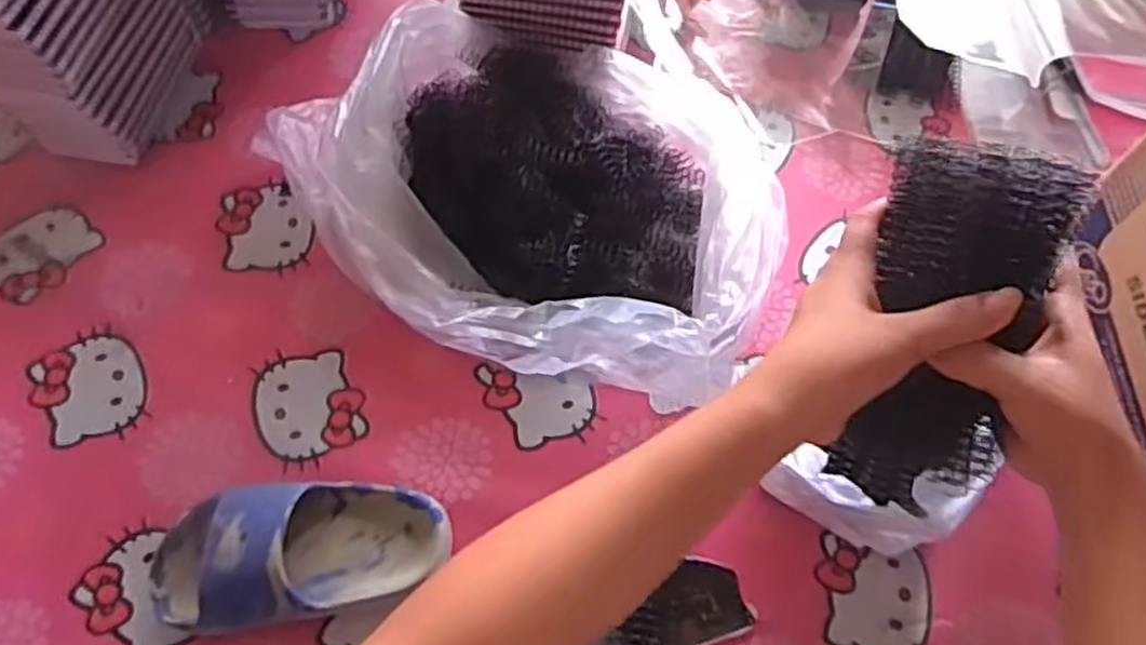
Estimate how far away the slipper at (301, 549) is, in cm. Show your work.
Opposite edges: (150, 573), (450, 525)
Real span parallel to the image plane ≈ 18.8 cm
Apparent span = √((450 - 150)² + (573 - 525)²) = 304 px
Focal length ≈ 810 px
Depth = focal length · real span / apparent span = 810 · 18.8 / 304 = 50.1 cm
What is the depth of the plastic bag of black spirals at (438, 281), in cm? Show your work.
Opposite edges: (268, 113), (771, 281)
Real span parallel to the image plane ≈ 40.1 cm
Apparent span = √((771 - 268)² + (281 - 113)²) = 530 px
Depth = focal length · real span / apparent span = 810 · 40.1 / 530 = 61.3 cm
